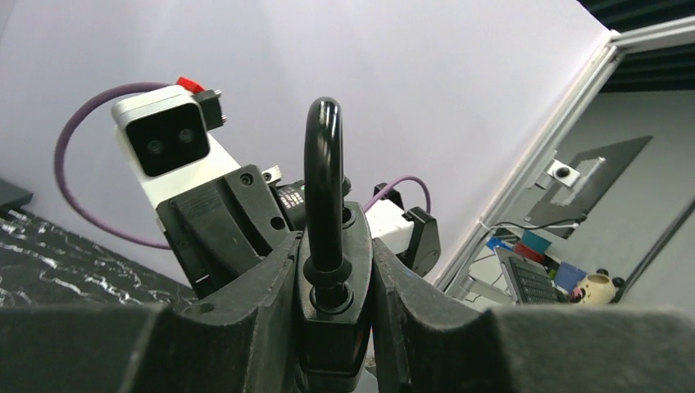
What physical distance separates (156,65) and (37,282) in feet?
1.442

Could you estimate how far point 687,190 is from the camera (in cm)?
250.0

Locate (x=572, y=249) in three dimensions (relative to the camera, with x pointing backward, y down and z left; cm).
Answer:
(-302.6, 42.6, -199.6)

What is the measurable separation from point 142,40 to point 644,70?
4.154 m

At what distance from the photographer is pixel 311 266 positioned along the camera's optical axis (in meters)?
0.099

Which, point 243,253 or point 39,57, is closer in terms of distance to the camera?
point 243,253

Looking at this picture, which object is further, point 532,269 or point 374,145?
point 532,269

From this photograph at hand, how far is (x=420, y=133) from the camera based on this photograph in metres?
0.757

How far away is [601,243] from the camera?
282.6cm

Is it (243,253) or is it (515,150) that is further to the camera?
(515,150)

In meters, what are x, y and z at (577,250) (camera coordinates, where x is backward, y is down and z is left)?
(-2.986, 0.427, -2.011)

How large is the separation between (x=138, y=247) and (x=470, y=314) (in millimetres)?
846

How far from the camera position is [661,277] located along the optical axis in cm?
232.5

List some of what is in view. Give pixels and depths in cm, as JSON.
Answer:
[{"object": "black padlock", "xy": [324, 164], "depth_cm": 8.4}]

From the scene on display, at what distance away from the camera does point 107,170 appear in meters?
0.736

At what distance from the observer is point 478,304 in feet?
2.974

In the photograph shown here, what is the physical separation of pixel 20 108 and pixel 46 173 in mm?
134

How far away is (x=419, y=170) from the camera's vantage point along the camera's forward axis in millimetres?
782
